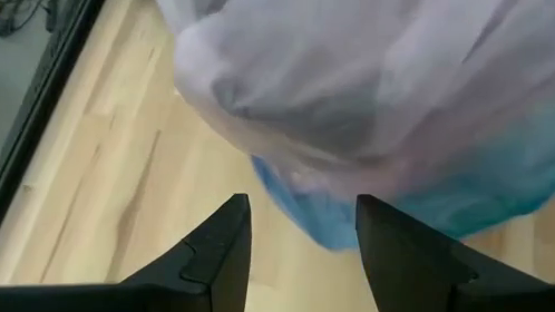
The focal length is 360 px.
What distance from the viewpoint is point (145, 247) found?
1.175 feet

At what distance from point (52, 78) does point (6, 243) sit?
214mm

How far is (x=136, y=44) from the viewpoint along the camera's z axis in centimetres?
47.1

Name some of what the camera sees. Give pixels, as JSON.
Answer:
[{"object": "pink bag", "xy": [383, 56]}]

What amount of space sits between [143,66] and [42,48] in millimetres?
1896

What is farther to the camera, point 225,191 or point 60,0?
point 60,0

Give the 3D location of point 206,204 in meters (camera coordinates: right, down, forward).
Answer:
(-0.069, 0.047, 0.354)

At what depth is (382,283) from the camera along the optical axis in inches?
3.40

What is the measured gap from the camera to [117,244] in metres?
0.369

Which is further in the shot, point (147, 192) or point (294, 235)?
point (147, 192)

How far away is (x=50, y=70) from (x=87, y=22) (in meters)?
0.089

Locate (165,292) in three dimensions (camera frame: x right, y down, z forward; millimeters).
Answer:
(-12, 15, 40)

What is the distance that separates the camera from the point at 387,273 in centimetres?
8.3

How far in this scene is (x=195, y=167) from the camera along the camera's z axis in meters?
0.373

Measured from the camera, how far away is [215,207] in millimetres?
350

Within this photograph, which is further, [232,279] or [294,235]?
[294,235]

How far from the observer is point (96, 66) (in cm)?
48.0

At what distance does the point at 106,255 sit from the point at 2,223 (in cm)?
17.0
